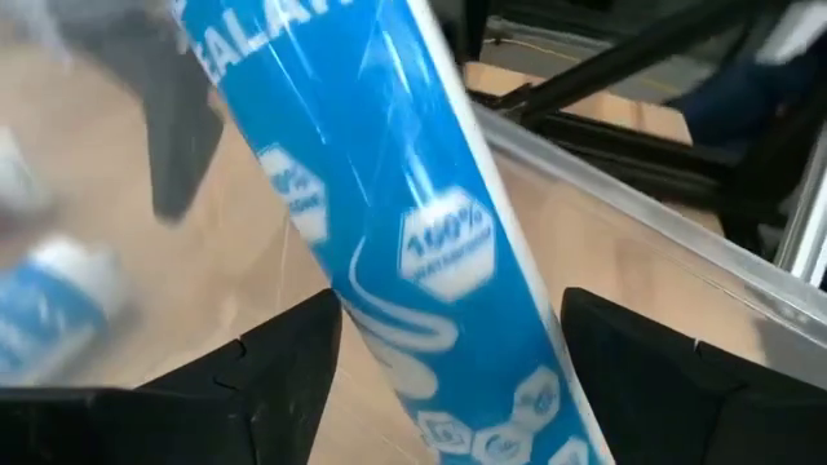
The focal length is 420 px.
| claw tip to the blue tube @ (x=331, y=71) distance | 65 millimetres |
